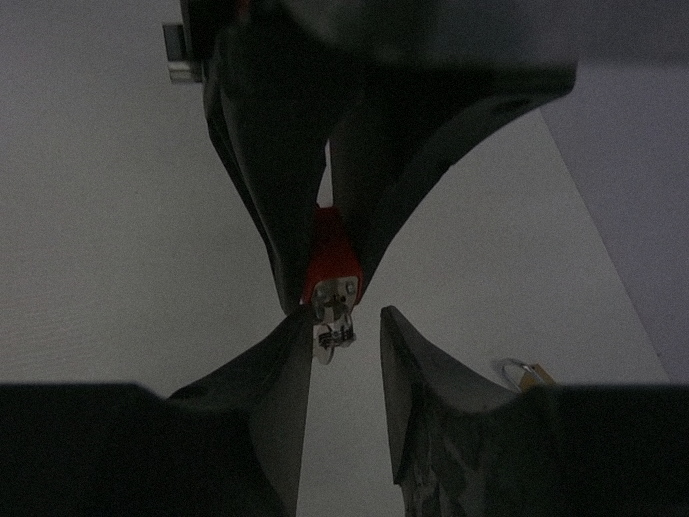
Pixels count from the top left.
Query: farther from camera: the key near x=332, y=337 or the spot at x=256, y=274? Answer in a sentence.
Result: It would be the spot at x=256, y=274.
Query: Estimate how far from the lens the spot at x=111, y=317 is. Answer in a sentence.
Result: Its depth is about 289 millimetres.
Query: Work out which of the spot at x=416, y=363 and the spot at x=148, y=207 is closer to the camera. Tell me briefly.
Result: The spot at x=416, y=363, by the look of it.
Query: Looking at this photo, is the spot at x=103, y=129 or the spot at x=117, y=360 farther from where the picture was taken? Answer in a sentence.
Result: The spot at x=103, y=129 is deeper.
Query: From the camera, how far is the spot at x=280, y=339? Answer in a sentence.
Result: The spot at x=280, y=339 sits about 107 millimetres away.
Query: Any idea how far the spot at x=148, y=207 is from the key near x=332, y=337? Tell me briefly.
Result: Best guess: 243 millimetres.
